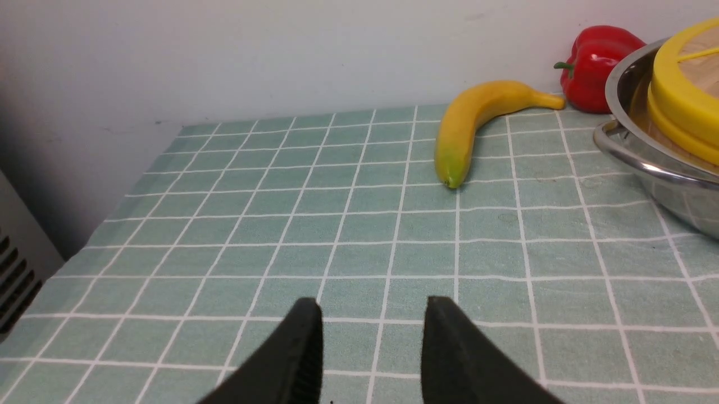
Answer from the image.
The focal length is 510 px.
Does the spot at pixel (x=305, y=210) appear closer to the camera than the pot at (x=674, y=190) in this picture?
No
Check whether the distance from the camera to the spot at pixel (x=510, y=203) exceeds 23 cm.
Yes
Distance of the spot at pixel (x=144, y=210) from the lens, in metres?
About 0.48 m
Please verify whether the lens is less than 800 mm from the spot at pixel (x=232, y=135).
Yes
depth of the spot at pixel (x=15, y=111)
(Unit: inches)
About 26 in
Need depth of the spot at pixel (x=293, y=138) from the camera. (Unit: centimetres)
About 55 cm
